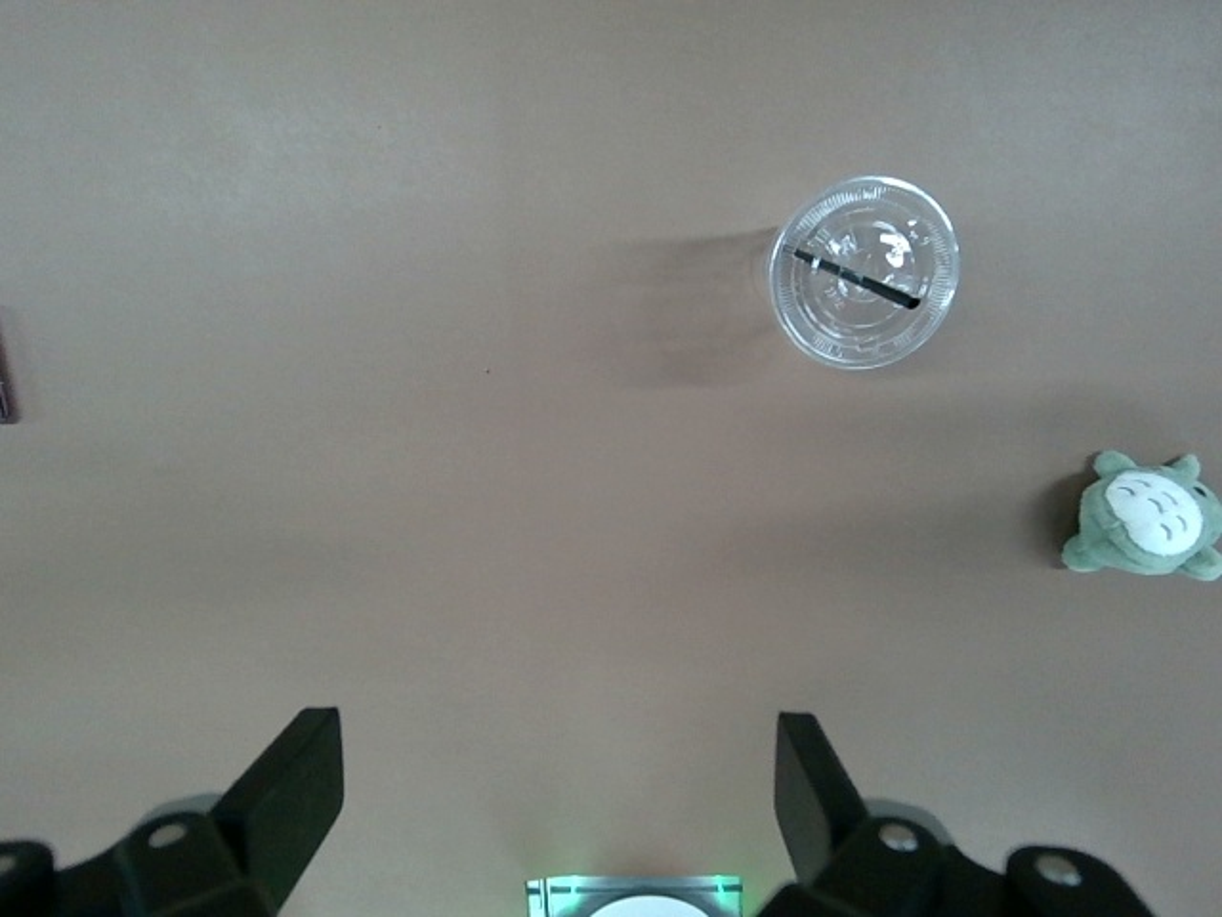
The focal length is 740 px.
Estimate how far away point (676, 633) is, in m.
0.602
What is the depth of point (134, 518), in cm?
57.8
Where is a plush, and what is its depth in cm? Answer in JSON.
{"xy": [1148, 516], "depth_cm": 50.8}
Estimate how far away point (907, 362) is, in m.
0.538
